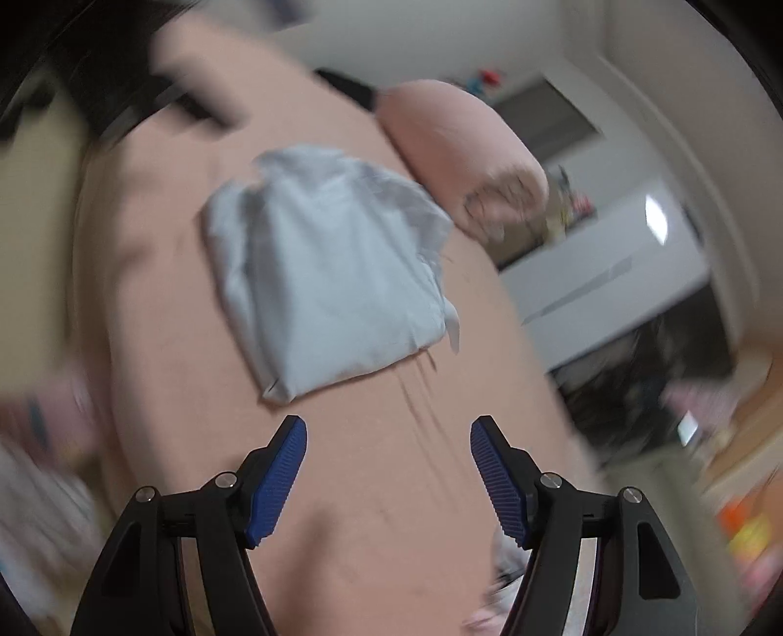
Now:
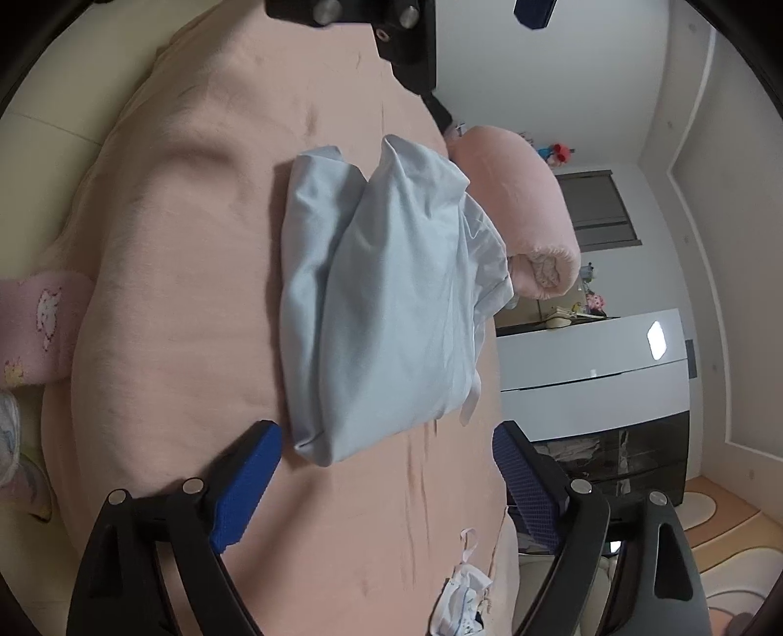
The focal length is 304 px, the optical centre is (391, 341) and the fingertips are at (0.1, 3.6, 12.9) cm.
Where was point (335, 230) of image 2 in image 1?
[248, 236]
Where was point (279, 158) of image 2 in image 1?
[195, 209]
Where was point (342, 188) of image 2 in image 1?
[244, 205]
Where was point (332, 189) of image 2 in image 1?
[237, 210]
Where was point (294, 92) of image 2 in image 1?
[192, 156]
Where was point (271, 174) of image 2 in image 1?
[193, 223]
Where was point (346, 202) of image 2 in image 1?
[251, 213]
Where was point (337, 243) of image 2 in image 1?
[252, 244]
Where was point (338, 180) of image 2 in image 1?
[240, 202]
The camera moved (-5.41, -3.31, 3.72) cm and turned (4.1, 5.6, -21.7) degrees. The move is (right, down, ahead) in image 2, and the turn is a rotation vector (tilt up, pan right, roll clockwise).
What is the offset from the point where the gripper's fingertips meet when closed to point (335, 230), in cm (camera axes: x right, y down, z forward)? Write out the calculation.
Same point in image 1: (248, 236)
Lens distortion: too large to triangulate
Depth by eye ≈ 13.5 cm
Right of the camera ≈ -2.6 cm
Down from the camera ≈ -5.3 cm
From the fingertips = (right, down, depth) - fingertips = (-2.6, -5.3, 13.5) - (0.1, 3.6, 12.9) = (-2.7, -8.9, 0.6) cm
Between the fingers? no
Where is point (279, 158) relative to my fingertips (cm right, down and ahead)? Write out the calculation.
Same point in image 1: (195, 209)
Lens distortion: too large to triangulate
Depth by eye ≈ 14.1 cm
Right of the camera ≈ -6.3 cm
Down from the camera ≈ -10.4 cm
From the fingertips = (right, down, depth) - fingertips = (-6.3, -10.4, 14.1) - (0.1, 3.6, 12.9) = (-6.4, -14.0, 1.2) cm
Between the fingers? no
